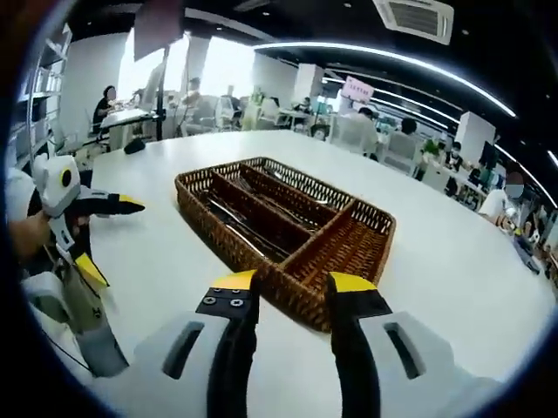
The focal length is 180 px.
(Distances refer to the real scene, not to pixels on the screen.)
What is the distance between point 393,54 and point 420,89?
1675 mm

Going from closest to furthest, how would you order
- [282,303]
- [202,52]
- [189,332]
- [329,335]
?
[189,332], [329,335], [282,303], [202,52]

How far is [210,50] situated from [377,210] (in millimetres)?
4876

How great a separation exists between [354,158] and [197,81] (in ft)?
12.800

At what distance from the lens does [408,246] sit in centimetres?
34.3

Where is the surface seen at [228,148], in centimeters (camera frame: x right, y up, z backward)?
(-23.5, 18.1, -68.5)

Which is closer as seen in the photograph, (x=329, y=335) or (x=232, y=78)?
(x=329, y=335)

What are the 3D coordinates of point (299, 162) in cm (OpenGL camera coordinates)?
(4.1, 12.1, -69.3)

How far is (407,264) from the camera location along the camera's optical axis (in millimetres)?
290

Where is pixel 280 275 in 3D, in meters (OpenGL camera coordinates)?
(-0.009, -0.085, -0.180)

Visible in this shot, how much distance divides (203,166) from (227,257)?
0.336 metres

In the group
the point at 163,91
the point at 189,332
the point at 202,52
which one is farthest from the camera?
the point at 202,52

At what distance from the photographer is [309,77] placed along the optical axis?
15.999ft

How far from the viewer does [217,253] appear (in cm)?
24.2

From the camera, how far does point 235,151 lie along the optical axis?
2.174 ft

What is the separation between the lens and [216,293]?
0.084 meters

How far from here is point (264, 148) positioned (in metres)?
0.774

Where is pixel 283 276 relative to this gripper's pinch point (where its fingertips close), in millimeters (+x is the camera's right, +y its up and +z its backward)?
(-16, -29, -49)

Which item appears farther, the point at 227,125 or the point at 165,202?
the point at 227,125

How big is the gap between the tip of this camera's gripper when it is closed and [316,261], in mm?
142

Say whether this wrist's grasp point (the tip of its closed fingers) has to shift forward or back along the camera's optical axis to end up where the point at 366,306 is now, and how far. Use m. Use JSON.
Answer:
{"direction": "back", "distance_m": 0.062}

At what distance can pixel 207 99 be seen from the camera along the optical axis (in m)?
2.975

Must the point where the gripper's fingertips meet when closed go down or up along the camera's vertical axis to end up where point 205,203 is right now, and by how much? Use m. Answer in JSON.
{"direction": "up", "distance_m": 0.038}

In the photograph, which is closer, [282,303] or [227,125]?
[282,303]

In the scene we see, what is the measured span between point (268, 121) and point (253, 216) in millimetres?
3708

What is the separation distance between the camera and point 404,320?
0.049m

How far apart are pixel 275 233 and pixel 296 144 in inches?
29.67
